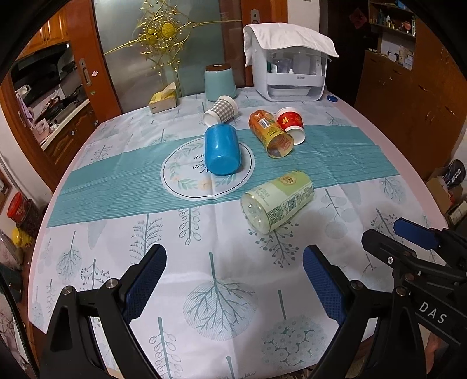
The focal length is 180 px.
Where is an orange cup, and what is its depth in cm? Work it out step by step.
Pixel: (270, 133)
Edges: (259, 141), (280, 126)
Size in the image = √((280 - 259)² + (141 - 126)²) = 26 px
Physical size ≈ 5.3 cm
Distance = focal length · physical size / size in the image = 180 · 5.3 / 26 = 36.7 cm
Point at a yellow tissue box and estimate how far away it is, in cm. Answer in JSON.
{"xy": [163, 98], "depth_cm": 56.1}
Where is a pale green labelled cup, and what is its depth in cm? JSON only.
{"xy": [277, 203], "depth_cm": 22.9}
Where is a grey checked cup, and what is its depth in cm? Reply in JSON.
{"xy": [221, 112], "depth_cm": 43.3}
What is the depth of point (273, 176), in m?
0.340
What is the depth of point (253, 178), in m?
0.341
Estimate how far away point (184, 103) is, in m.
0.608
